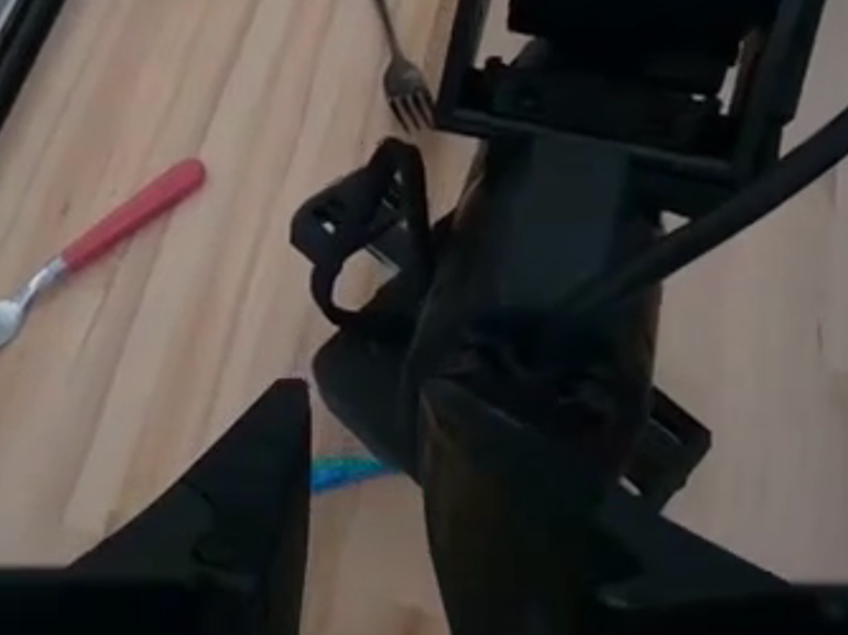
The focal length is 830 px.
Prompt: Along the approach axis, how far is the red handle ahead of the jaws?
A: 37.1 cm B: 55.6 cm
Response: A

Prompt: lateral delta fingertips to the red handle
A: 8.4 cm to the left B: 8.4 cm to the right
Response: A

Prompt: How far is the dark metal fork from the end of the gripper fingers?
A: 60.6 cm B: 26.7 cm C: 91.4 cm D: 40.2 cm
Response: D

